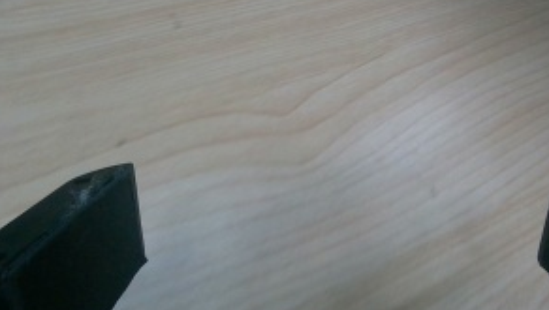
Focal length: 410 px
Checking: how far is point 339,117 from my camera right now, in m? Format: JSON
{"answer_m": 0.173}
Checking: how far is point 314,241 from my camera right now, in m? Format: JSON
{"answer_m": 0.142}
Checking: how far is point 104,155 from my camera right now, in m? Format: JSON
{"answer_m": 0.164}
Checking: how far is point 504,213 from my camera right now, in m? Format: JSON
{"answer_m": 0.146}
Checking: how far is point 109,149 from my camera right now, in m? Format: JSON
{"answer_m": 0.166}
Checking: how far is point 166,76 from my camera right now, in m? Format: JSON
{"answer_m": 0.187}
